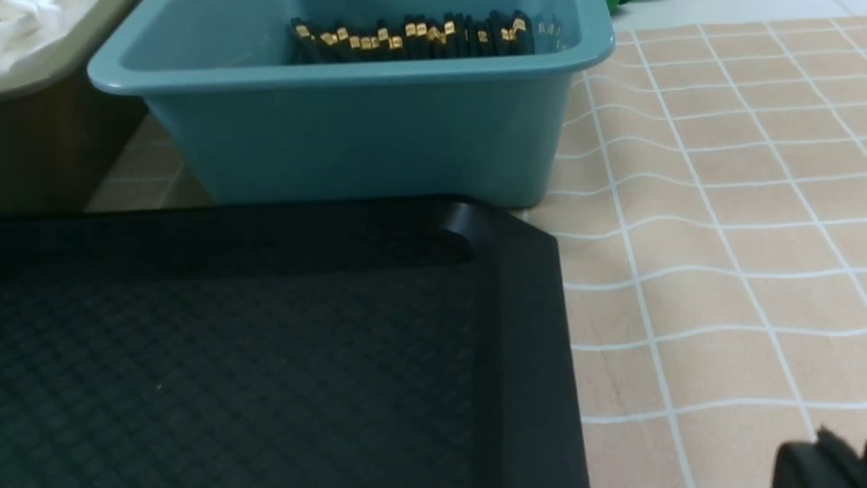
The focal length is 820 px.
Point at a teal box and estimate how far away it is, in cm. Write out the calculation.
Position in the image: (357, 135)
Endpoints: (90, 77), (571, 77)
Span in the image = 571 - 90 = 481 px
Physical span: about 20.1 cm
Distance from the camera = focal length * physical span / span in the image = 820 * 20.1 / 481 = 34.3 cm
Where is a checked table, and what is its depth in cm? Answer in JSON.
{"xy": [803, 262], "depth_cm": 36.0}
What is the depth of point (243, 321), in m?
0.348
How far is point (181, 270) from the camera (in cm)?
37.7
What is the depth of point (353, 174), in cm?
39.5
